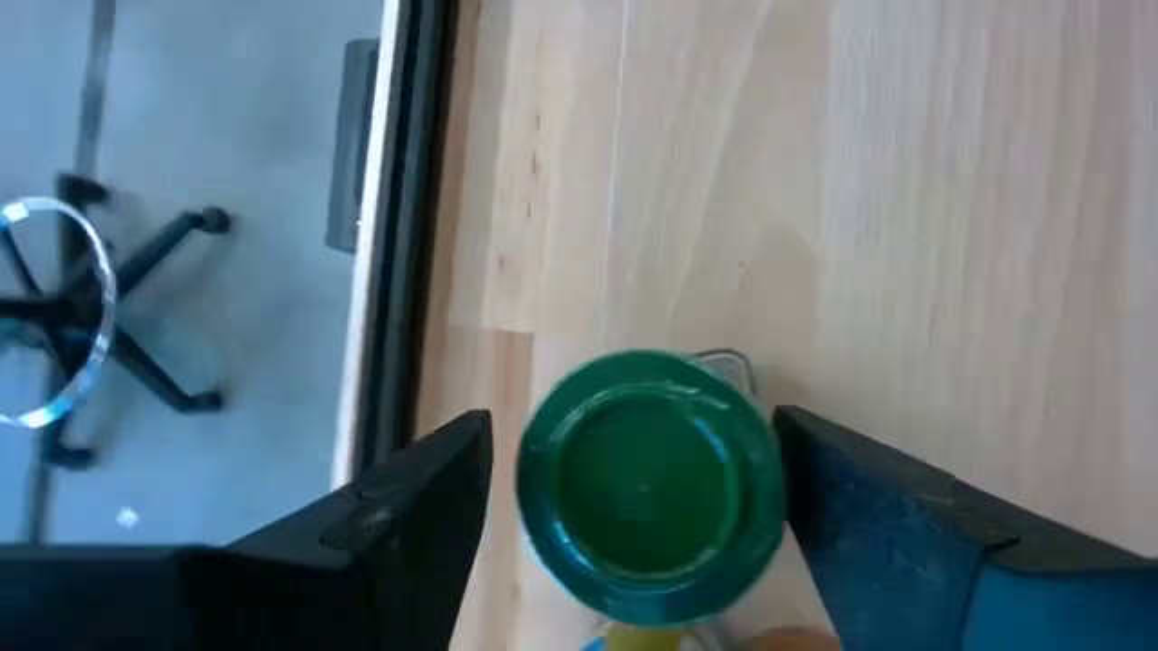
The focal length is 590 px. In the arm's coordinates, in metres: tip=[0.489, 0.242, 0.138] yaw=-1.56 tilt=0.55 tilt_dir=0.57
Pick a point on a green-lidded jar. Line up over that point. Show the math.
Green-lidded jar: at (648, 474)
Where the gripper would land: (636, 432)
Error right in the image ≈ 0.006 m
Error up in the image ≈ -0.005 m
Image right, in the arm's axes = (cos(yaw), sin(yaw)) = (cos(-1.56), sin(-1.56)) = (0.011, -1.000)
Image up, in the arm's axes = (-sin(yaw), cos(yaw)) = (1.000, 0.011)
Move = error right * image right + error up * image up = 0.006 * (0.011, -1.000) + (-0.005) * (1.000, 0.011) = (-0.005, -0.006) m
New position = tip + move = (0.489, 0.242) + (-0.005, -0.006) = (0.484, 0.236) m
Length of the move = sqrt((-0.005)^2 + (-0.006)^2) = 0.008 m
Already lined up (within 0.02 m)? 0.008 < 0.02, so yes
